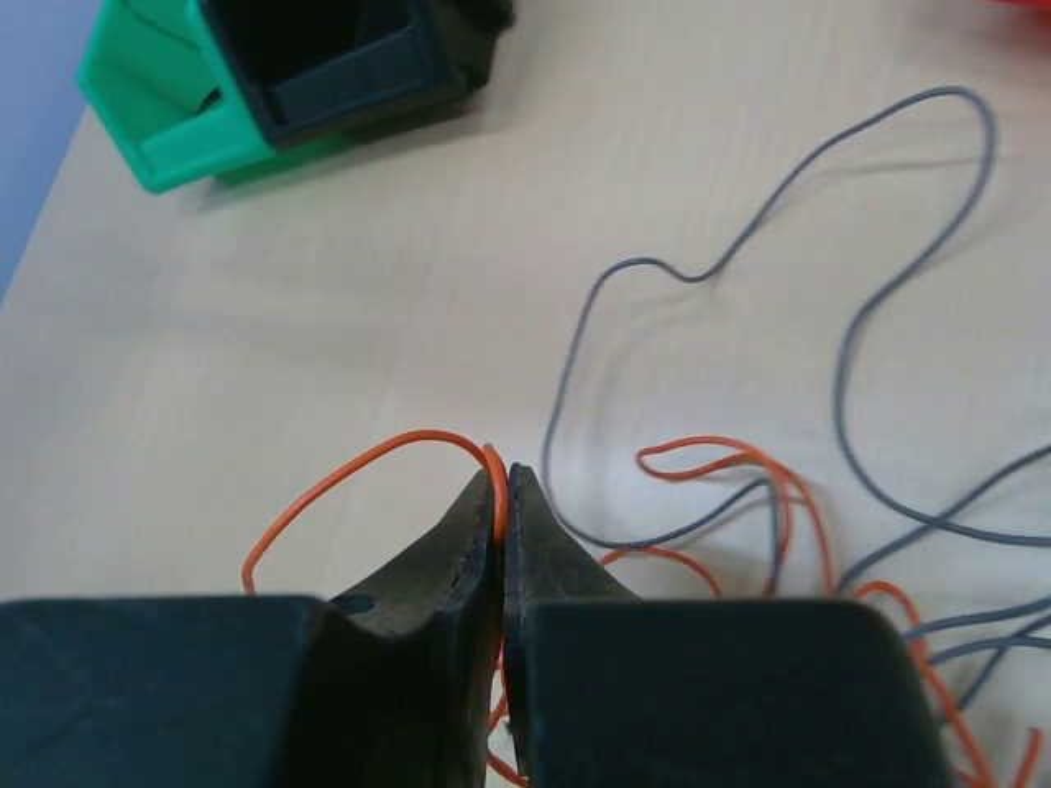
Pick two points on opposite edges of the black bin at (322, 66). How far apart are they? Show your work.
Physical span ≈ 11.6 cm
Edge pixels: (234, 73), (488, 73)
Span in pixels = 488 - 234 = 254 px
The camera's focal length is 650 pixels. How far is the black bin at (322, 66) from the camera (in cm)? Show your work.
Distance = focal length × physical span / span in pixels = 650 × 11.6 / 254 = 29.7 cm
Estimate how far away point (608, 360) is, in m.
0.215
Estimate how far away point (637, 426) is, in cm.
20.2
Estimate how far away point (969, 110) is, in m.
0.174
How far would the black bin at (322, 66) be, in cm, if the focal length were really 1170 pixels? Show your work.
Distance = focal length × physical span / span in pixels = 1170 × 11.6 / 254 = 53.4 cm
